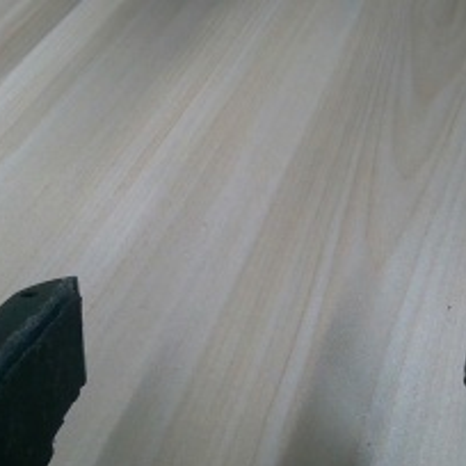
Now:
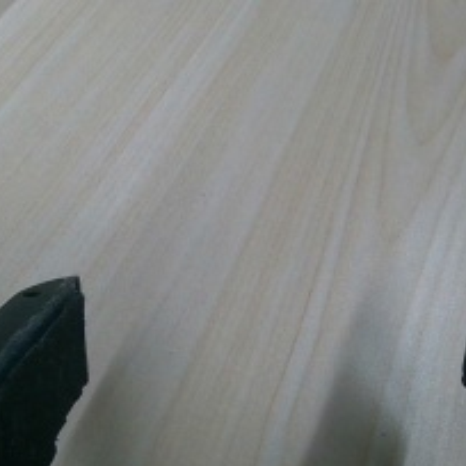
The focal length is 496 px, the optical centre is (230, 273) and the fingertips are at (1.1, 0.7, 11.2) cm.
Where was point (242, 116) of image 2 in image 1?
[241, 152]
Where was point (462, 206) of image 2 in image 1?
[443, 234]
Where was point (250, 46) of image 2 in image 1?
[248, 88]
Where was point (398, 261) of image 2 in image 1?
[384, 285]
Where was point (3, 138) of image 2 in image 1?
[23, 172]
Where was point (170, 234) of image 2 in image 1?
[174, 260]
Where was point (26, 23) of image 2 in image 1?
[43, 68]
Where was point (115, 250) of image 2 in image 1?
[124, 274]
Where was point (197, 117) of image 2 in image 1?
[199, 153]
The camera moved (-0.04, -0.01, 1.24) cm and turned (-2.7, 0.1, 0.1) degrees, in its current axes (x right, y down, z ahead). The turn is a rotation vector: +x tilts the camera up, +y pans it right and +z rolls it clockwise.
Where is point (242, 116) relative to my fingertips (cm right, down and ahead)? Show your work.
Same point in image 1: (241, 152)
Lens distortion: small
Corrected for the turn = (241, 152) rotated by (2.7, -0.1, -0.1) degrees = (240, 127)
Parallax in y = 127 - 116 = 11 px
Pixels from centre = 127 - 273 = -146 px
Depth = (focal length × move down - pixels from centre × move ahead) / parallax = (496 × (-0.01) - (-146) × 1.24) / 11 = (-4.96 - (-181.04)) / 11 = 176.08 / 11 = 16.0 cm
Right of the camera = (x - centre x) × depth / focal length = (242 - 230) × 16.0 / 496 = 0.4 cm
Down from the camera = (y - centre y) × depth / focal length = (116 - 273) × 16.0 / 496 = -5.1 cm
Offset = (right, down, depth) - fingertips = (0.4, -5.1, 16.0) - (1.1, 0.7, 11.2) = (-0.7, -5.8, 4.8) cm
Would closing now pinch that exact spot? no
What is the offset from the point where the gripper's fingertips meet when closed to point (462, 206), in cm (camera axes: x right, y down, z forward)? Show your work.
Same point in image 1: (443, 234)
Lens distortion: small
Corrected for the turn = (443, 234) rotated by (2.7, -0.1, -0.1) degrees = (443, 210)
Parallax in x = 443 - 462 = -19 px
Pixels from centre = 443 - 230 = 213 px
Depth = (focal length × move right - pixels from centre × move ahead) / parallax = (496 × (-0.04) - 213 × 1.24) / (-19) = (-19.84 - 264.12) / (-19) = -283.96 / (-19) = 14.9 cm
Right of the camera = (x - centre x) × depth / focal length = (462 - 230) × 14.9 / 496 = 7.0 cm
Down from the camera = (y - centre y) × depth / focal length = (206 - 273) × 14.9 / 496 = -2.0 cm
Offset = (right, down, depth) - fingertips = (7.0, -2.0, 14.9) - (1.1, 0.7, 11.2) = (5.9, -2.7, 3.7) cm
Would closing now pinch that exact spot? no
